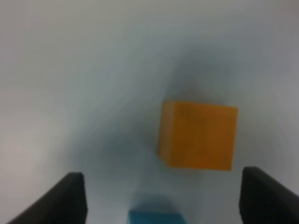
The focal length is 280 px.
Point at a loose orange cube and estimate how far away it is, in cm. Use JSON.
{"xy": [198, 135], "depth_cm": 15.8}
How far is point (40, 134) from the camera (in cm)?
18.4
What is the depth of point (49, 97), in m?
0.19
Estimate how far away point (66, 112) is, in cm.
18.7
